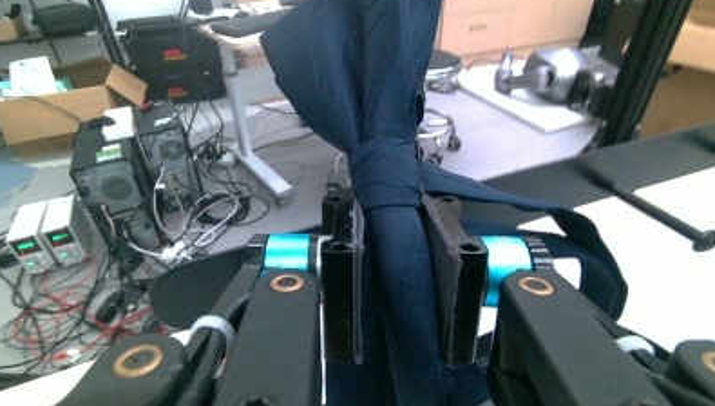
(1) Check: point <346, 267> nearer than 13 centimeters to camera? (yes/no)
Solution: Yes
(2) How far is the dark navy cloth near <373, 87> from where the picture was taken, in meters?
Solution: Around 0.097 meters
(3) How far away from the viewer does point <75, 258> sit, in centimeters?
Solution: Around 132.7 centimeters
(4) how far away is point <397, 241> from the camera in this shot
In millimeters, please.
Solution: Around 90 millimeters
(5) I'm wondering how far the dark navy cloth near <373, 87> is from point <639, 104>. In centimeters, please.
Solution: Around 141.9 centimeters
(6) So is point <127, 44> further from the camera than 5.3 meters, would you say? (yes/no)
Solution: No
